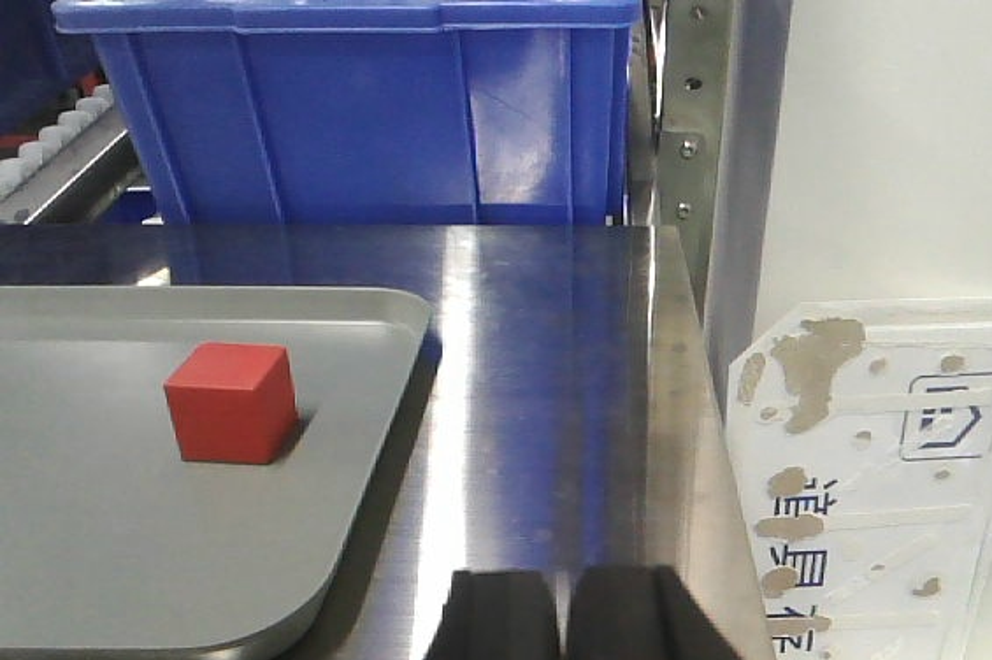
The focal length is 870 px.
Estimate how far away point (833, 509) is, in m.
0.911
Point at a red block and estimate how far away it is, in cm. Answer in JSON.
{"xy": [230, 402], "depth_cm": 31.7}
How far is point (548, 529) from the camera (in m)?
0.305
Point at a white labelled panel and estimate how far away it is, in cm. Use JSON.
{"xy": [878, 527], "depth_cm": 92.3}
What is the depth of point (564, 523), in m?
0.308
